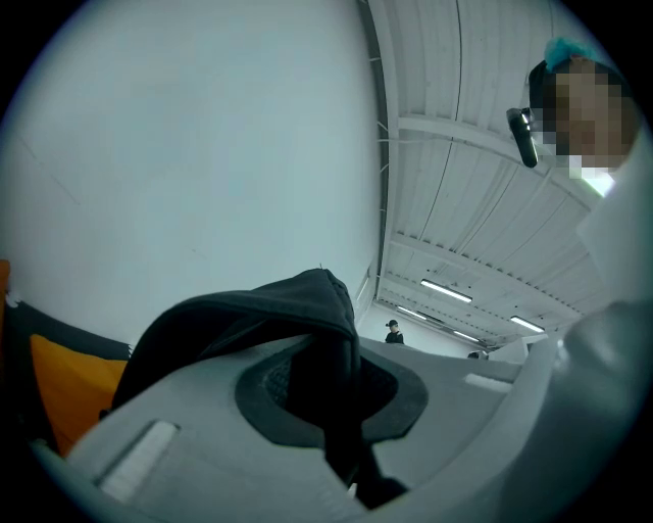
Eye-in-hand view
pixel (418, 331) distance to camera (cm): 495
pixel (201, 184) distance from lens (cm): 34
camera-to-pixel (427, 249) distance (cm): 241
